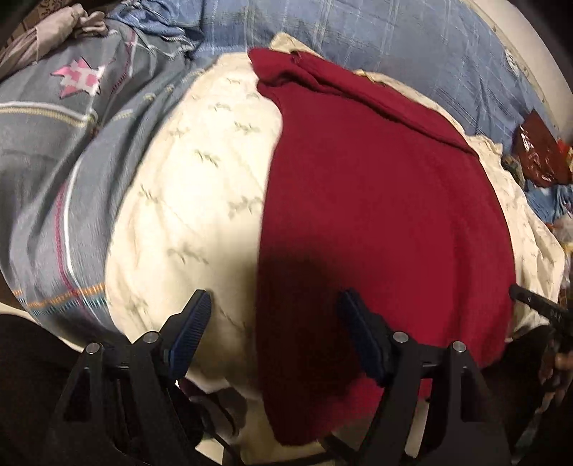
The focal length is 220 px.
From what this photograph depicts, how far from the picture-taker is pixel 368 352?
0.238ft

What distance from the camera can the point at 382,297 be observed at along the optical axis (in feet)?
0.41

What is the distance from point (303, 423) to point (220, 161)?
18.5cm

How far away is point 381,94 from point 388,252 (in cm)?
24.8

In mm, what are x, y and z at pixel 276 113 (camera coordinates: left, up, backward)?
(0, 115, -189)

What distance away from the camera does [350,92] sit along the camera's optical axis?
0.23 m

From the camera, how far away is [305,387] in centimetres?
10.1

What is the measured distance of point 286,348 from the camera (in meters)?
0.11

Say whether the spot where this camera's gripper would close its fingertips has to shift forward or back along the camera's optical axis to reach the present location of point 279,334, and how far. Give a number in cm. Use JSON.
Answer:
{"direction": "back", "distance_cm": 1.9}

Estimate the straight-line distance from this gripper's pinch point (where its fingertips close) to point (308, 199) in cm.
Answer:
6.3

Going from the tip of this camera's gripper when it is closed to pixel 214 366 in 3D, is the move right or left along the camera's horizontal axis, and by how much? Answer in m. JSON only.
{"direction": "left", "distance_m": 0.038}

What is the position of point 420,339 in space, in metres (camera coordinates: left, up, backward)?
(-0.101, -0.074, -0.118)

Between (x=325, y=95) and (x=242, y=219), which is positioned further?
(x=325, y=95)

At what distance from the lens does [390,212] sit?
155 millimetres

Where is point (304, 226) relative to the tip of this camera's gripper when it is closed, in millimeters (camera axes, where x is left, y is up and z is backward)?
(-18, 40, -4)

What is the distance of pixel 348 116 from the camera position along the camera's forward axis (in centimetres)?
20.8

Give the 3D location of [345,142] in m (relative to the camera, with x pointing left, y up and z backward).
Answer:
(-0.063, 0.083, -0.180)

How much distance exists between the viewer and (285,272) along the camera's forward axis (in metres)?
0.12

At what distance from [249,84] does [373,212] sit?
0.687ft

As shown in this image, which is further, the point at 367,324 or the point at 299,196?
the point at 299,196

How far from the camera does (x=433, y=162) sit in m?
0.21

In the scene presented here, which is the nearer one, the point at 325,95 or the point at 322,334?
the point at 322,334

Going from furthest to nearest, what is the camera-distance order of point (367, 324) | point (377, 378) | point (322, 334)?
1. point (322, 334)
2. point (367, 324)
3. point (377, 378)

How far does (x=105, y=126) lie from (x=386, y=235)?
32.2 centimetres

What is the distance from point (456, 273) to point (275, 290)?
16.1cm

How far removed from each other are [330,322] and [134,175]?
6.84 inches

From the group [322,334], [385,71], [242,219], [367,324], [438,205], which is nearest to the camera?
[367,324]
